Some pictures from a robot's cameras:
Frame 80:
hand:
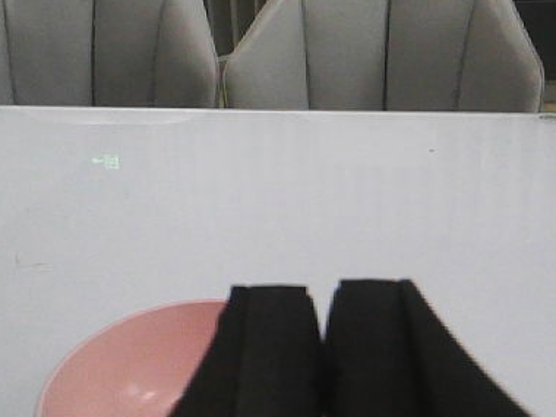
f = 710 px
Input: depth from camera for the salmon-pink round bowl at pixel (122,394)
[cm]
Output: 38.5 cm.
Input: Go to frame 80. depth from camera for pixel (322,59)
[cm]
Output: 111.1 cm.
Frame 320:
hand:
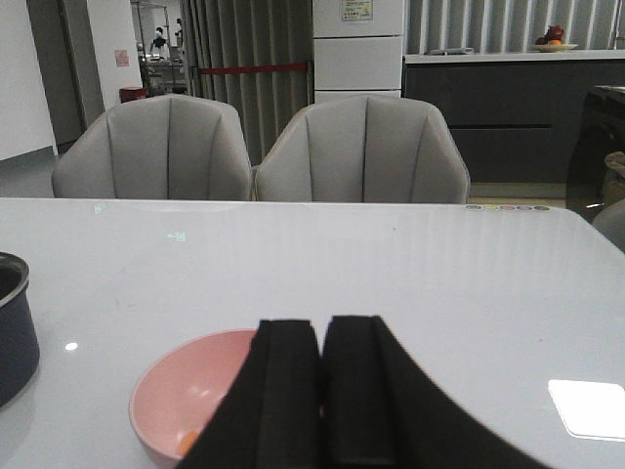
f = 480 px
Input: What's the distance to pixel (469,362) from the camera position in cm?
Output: 43.6 cm.
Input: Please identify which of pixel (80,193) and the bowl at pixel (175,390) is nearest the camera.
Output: The bowl at pixel (175,390).
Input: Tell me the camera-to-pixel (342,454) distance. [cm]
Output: 7.4 cm.
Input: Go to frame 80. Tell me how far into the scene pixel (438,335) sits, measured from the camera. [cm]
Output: 9.6 cm.
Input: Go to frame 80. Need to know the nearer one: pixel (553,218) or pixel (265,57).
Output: Pixel (553,218).
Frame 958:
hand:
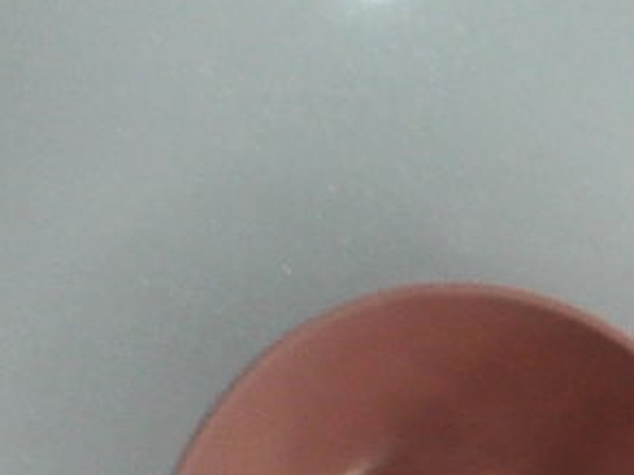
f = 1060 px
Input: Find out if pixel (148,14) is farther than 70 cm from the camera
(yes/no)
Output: No.
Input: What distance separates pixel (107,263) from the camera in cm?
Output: 30.8 cm.
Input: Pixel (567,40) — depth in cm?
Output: 30.9 cm.
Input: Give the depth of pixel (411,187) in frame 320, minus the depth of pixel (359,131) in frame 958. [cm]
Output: 77.2 cm.
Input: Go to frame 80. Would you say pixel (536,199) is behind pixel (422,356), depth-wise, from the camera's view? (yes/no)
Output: Yes.
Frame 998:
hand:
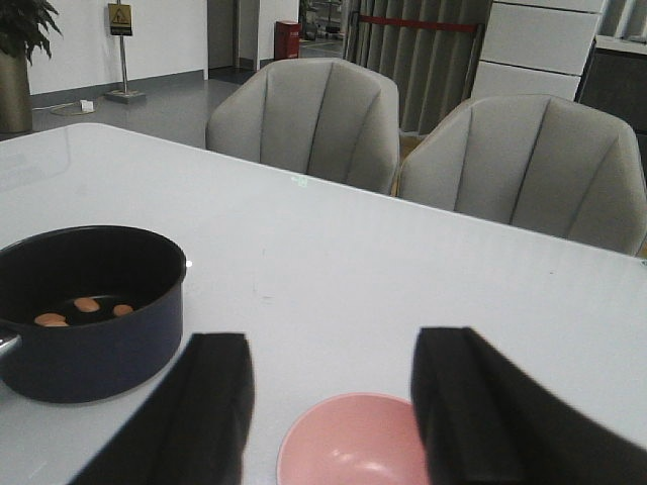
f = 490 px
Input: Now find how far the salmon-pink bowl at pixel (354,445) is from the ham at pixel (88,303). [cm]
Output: 30.6 cm.
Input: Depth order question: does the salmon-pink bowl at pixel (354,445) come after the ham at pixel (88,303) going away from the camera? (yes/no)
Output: No.
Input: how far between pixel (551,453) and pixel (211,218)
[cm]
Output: 69.8 cm.
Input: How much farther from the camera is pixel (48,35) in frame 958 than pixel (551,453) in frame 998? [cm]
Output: 25.9 cm.
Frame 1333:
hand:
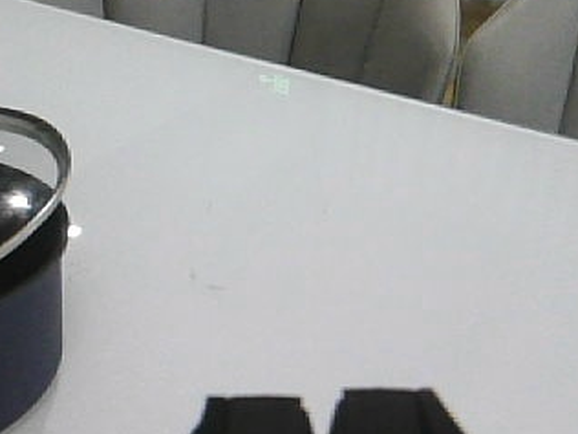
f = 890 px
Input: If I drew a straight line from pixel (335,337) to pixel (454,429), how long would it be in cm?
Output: 43.6 cm.
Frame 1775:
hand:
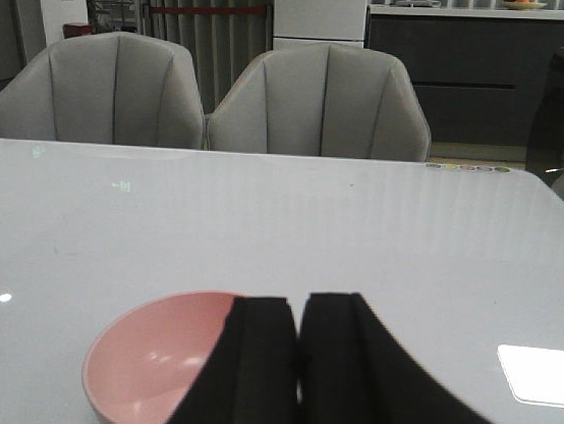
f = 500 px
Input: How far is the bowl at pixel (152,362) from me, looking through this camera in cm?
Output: 37.3 cm.
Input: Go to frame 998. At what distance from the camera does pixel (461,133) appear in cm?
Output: 105.1 cm.
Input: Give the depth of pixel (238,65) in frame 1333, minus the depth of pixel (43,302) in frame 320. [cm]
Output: 35.4 cm.
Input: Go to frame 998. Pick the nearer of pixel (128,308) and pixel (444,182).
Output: Pixel (128,308).
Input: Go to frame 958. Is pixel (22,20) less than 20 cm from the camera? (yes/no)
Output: No.
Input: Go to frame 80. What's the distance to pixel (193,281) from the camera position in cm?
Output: 53.0 cm.
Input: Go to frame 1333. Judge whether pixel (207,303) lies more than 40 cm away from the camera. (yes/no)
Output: Yes.
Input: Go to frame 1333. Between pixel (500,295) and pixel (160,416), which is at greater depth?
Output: Pixel (500,295).
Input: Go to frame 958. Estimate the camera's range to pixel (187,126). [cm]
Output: 31.6 cm.
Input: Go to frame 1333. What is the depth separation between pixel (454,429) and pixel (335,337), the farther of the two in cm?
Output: 43.3 cm.
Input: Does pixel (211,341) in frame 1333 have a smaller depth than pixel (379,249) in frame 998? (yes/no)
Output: Yes.
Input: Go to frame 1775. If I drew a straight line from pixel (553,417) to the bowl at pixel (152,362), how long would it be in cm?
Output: 28.7 cm.
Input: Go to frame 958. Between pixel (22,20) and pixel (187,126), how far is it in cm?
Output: 6.2 cm.
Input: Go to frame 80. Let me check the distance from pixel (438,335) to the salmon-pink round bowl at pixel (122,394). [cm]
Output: 31.5 cm.
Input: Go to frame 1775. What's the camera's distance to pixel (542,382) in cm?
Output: 38.1 cm.
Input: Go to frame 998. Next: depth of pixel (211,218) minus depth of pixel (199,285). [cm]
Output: 16.0 cm.
